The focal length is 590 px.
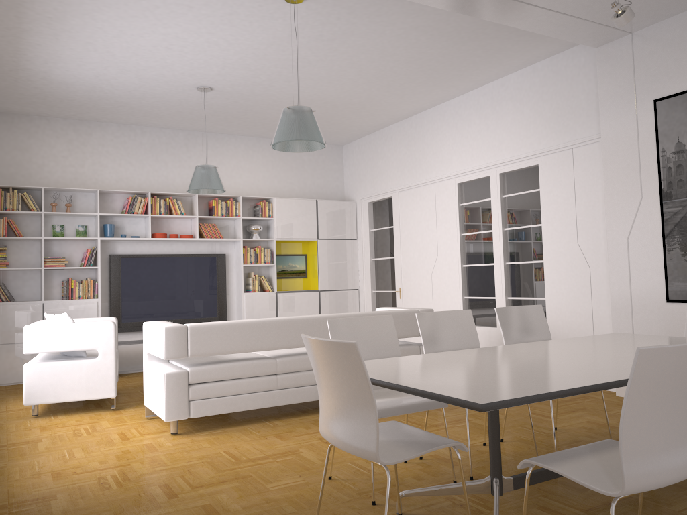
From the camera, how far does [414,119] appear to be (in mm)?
8557

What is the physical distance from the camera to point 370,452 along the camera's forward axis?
2275mm

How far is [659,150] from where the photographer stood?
5.19 meters

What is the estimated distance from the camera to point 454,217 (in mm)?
7802

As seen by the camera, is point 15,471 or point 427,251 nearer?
point 15,471

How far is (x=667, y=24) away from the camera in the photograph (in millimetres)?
5130

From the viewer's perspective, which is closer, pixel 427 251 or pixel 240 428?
pixel 240 428

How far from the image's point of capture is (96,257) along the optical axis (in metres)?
8.04

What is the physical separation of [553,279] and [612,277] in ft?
2.80

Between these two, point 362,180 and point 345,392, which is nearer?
point 345,392

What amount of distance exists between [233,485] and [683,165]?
4342 millimetres

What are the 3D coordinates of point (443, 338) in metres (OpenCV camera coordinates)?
(0.66, 0.63, 3.96)

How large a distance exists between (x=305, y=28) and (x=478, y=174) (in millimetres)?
3003

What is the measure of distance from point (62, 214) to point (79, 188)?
0.41m

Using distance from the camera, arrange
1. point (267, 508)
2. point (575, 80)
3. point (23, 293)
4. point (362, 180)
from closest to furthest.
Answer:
1. point (267, 508)
2. point (575, 80)
3. point (23, 293)
4. point (362, 180)

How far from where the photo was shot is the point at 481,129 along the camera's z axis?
737 centimetres

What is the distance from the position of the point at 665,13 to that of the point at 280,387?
4535mm

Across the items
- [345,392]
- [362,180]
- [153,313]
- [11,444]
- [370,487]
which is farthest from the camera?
[362,180]

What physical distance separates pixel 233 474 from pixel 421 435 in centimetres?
157

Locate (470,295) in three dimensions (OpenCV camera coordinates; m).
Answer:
(1.62, 0.64, 7.59)

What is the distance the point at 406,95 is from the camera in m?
7.63

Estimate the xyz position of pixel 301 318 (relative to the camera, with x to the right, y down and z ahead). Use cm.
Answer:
(-36, 64, 514)

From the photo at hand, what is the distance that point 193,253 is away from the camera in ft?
29.1
